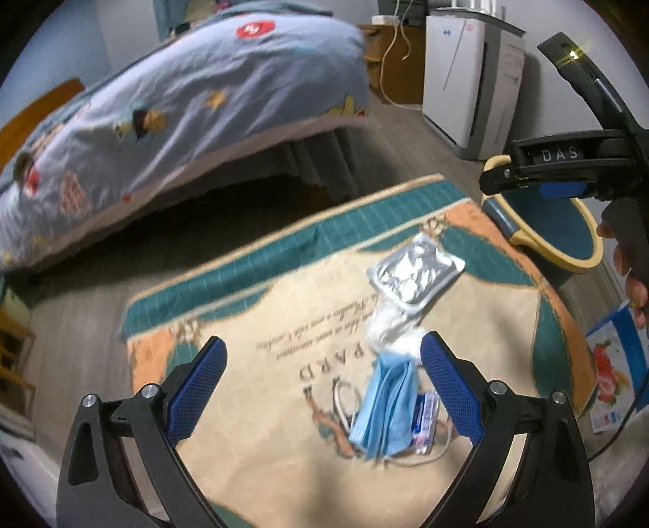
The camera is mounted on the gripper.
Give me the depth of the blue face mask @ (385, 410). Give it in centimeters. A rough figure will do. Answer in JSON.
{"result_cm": 16}
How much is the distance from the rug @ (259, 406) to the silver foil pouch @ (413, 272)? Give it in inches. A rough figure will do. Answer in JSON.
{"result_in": 8}
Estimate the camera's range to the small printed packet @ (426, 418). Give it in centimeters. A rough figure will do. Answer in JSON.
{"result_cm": 17}
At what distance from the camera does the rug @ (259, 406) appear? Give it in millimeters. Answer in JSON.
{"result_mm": 197}
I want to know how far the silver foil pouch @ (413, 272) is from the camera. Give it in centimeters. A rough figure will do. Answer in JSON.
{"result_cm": 24}
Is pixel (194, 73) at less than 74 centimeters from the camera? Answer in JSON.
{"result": true}
